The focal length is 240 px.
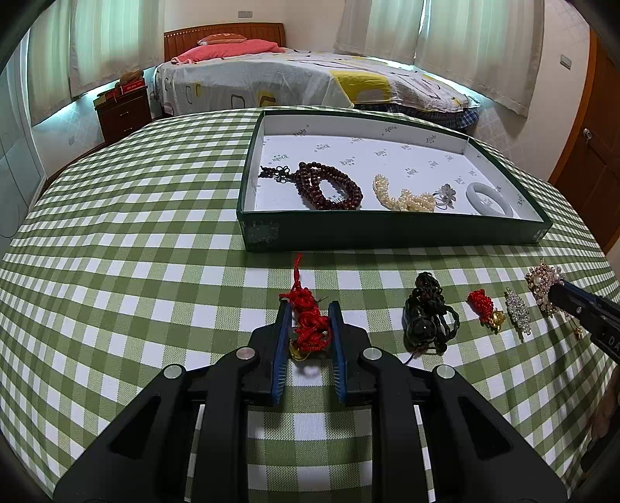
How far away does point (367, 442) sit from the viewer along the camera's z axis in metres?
0.083

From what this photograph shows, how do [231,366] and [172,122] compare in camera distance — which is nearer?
[231,366]

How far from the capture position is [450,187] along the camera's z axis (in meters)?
0.206

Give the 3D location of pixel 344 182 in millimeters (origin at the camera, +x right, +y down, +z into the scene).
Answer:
(30, -59, 201)

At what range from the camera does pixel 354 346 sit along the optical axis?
0.084m

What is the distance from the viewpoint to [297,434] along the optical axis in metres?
0.085

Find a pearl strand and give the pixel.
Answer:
(403, 195)

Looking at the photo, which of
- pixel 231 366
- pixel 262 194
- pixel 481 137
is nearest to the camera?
pixel 231 366

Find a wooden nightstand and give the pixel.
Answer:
(124, 108)

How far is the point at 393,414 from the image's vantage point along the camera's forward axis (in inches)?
1.96

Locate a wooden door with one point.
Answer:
(597, 154)

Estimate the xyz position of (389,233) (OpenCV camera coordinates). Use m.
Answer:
(0.052, -0.010, 0.152)

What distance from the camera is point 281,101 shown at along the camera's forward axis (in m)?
0.540

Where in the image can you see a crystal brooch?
(517, 311)

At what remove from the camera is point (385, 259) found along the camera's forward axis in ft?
0.521

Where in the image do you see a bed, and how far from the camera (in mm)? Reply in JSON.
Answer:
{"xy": [310, 77], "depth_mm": 446}

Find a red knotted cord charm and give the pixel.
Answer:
[307,321]

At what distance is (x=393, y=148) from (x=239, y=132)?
211 mm

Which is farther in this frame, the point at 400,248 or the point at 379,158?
the point at 379,158

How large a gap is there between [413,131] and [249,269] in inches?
11.86

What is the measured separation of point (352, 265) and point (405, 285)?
3.8 centimetres

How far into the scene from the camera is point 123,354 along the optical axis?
3.80 inches

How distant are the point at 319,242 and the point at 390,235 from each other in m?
0.048
